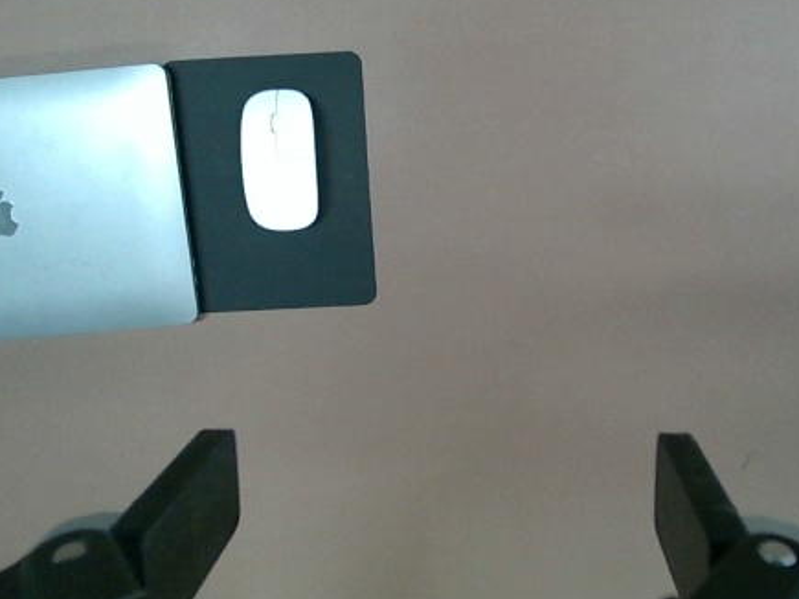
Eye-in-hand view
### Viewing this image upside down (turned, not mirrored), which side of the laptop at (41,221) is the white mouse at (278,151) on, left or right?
left

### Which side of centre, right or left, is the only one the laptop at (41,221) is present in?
left

